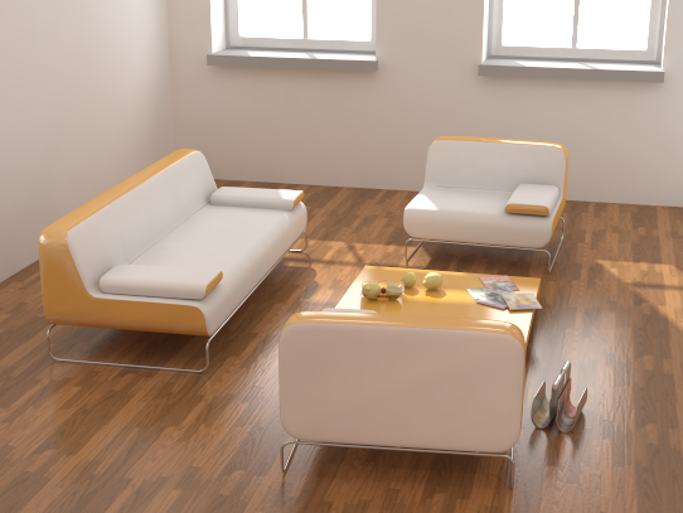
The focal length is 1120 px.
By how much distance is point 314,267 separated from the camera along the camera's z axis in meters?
6.87

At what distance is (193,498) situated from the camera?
13.7ft

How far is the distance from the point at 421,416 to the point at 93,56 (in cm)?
441

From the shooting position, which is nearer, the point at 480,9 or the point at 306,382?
the point at 306,382

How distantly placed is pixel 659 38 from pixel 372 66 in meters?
2.15

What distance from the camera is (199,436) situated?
468cm

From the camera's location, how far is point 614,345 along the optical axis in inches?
222

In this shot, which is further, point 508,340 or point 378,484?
point 378,484

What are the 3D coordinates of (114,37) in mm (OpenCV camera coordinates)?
(-1581, -1524, 7880)

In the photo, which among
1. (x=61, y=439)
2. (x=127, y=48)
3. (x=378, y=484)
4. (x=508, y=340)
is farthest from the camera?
(x=127, y=48)

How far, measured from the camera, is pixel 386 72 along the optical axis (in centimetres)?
851

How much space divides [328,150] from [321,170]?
0.17 m

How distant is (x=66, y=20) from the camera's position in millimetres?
7186

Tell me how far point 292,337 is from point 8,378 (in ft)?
5.90

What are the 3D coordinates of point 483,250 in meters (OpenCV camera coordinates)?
(0.92, -0.04, 7.22)

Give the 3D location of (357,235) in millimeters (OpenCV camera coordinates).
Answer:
(108, -144, 7557)

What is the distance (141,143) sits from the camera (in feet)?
27.8

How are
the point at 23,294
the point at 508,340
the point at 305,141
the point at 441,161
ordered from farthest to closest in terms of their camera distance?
the point at 305,141
the point at 441,161
the point at 23,294
the point at 508,340

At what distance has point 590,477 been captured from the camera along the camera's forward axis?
4324mm

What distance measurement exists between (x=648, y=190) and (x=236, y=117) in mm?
3237

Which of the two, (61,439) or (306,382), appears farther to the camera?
(61,439)

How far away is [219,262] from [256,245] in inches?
15.4

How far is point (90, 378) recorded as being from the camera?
17.2ft
